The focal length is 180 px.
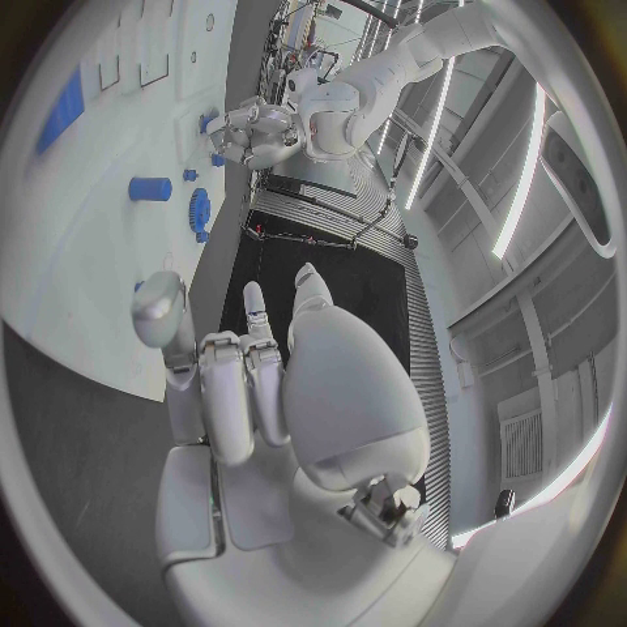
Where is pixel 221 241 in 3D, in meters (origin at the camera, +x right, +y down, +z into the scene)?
(-0.249, -0.168, 0.456)

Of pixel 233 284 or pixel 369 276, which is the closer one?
pixel 233 284

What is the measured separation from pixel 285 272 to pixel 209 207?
0.768m

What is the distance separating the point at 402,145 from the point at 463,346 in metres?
2.140

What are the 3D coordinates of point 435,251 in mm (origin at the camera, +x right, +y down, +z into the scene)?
(2009, -790, 2292)

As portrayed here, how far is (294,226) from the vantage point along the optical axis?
105.0cm

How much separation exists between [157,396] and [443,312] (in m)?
2.576

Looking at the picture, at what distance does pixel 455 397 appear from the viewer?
4.913 feet

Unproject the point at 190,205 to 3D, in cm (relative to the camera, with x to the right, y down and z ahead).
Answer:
(-18.4, -13.5, 22.0)

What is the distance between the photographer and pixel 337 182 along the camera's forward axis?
65.8 centimetres

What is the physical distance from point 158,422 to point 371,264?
129.9 centimetres

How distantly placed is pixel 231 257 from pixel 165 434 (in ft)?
1.789

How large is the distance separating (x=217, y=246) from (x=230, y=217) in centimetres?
12.3

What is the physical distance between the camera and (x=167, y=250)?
186 mm

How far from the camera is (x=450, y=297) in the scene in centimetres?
202.1

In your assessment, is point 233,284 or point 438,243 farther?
point 438,243

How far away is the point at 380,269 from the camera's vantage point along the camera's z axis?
1.224 m

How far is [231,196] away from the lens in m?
0.462

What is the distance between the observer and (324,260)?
1116 millimetres

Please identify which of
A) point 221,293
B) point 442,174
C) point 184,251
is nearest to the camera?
point 184,251

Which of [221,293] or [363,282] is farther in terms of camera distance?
[363,282]

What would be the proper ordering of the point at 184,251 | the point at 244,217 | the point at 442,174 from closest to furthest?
the point at 184,251, the point at 244,217, the point at 442,174

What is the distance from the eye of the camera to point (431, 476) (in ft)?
2.752
